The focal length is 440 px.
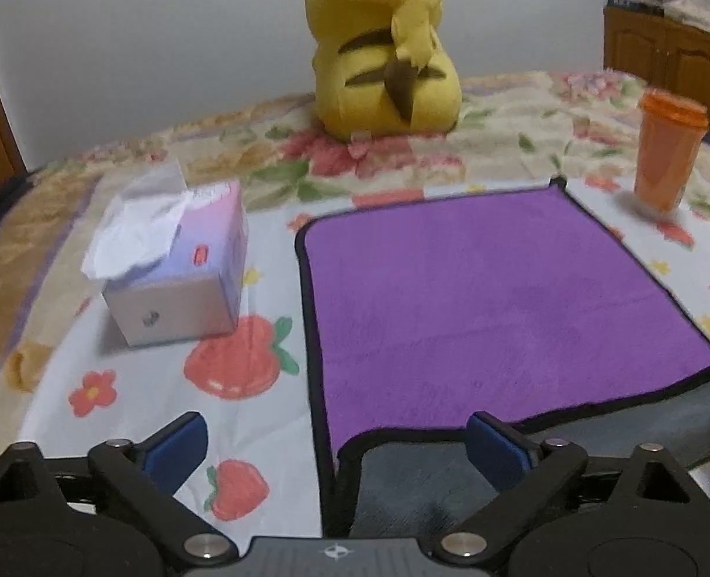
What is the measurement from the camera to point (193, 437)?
0.413ft

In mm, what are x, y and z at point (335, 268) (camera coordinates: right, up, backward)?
(-16, 16, -350)

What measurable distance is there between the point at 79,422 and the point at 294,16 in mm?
1535

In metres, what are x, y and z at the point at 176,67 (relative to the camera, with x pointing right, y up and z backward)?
(-0.649, 0.830, -1.363)

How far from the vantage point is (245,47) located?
1377mm

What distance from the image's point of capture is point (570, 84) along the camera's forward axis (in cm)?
86.1

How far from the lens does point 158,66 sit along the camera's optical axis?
1344mm

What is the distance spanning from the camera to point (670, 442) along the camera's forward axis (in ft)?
0.593

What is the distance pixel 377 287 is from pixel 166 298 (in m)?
0.153

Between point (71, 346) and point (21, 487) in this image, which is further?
point (71, 346)

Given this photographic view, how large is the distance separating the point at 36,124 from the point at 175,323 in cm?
172.2

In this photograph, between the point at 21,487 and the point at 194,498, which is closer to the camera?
the point at 21,487

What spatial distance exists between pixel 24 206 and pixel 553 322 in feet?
2.441

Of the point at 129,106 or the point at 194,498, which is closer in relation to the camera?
the point at 194,498

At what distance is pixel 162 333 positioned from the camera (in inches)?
11.54

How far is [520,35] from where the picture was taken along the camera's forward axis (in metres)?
1.470

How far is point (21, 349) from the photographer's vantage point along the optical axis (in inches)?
12.71

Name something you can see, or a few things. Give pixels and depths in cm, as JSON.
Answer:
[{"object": "tissue box", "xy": [177, 269], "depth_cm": 27.3}, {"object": "towel", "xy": [481, 304], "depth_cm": 30.1}, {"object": "bed", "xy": [60, 286], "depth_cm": 39.4}]
